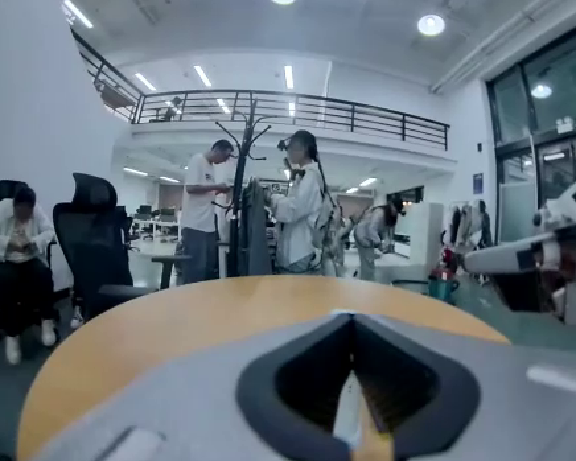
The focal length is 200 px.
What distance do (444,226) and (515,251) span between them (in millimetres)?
5148

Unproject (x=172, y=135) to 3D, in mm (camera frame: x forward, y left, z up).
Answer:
(3498, 2291, 1744)

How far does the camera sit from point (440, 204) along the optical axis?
153.20 inches

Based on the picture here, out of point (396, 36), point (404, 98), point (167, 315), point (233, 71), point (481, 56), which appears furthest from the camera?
point (233, 71)

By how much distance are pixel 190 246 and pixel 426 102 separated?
17.806ft

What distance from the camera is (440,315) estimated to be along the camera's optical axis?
427 mm

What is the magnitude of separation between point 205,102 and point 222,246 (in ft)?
12.36

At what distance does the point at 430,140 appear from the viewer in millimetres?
3423

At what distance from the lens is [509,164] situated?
2196 millimetres

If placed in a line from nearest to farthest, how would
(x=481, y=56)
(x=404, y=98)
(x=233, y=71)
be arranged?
1. (x=481, y=56)
2. (x=404, y=98)
3. (x=233, y=71)

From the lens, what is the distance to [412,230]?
474.4 cm

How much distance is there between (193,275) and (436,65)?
601.4 centimetres

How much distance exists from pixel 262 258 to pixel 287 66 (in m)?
5.21

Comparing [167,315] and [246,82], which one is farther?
[246,82]

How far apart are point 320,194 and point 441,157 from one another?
379.8 centimetres

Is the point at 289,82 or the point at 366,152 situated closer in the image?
the point at 366,152

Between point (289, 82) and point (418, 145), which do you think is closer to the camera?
point (418, 145)

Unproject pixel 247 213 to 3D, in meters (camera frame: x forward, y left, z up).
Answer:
(1.182, 0.237, 0.099)

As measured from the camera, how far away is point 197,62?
4.19 m

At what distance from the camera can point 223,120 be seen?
3.42 m

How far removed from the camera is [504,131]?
213.8 cm

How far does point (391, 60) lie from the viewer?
310.3cm

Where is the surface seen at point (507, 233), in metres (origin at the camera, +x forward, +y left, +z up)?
(2.288, -4.045, -0.135)
